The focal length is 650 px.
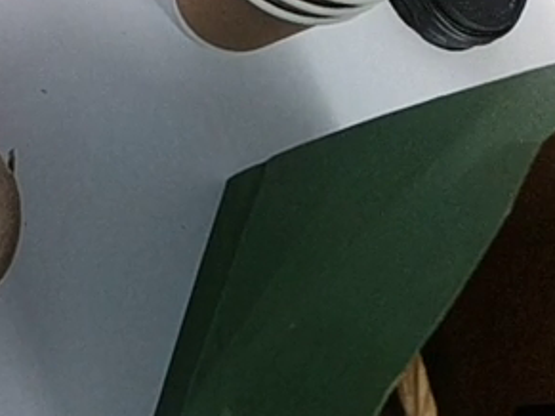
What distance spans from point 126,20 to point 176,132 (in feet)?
0.210

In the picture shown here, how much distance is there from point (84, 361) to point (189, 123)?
0.426ft

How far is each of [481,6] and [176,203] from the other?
217mm

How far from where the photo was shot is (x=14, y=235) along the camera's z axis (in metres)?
0.228

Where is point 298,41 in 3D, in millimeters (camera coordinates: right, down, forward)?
(12, -94, 357)

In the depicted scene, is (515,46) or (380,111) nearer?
(380,111)

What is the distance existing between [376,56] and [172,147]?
13.9cm

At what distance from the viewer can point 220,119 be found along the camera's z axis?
334mm

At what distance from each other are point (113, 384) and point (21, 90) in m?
0.150

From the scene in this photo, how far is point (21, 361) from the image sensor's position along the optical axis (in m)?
0.283

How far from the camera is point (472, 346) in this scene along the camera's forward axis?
0.761 feet

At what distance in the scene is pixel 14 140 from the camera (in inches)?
11.40

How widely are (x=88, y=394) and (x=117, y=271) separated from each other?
61 millimetres

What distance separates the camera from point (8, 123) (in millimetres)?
289

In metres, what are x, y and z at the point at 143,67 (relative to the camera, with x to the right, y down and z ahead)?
(-0.067, -0.071, 0.319)

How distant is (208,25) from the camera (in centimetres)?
30.5

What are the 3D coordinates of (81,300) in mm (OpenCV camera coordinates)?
(-94, 43, 298)

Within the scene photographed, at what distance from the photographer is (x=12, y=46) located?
29.1 cm

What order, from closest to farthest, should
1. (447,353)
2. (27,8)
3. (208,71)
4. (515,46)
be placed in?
1. (447,353)
2. (27,8)
3. (208,71)
4. (515,46)

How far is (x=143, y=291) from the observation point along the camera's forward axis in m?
0.311

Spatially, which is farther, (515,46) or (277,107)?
(515,46)

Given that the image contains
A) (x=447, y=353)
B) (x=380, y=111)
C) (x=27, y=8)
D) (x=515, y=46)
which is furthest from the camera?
(x=515, y=46)
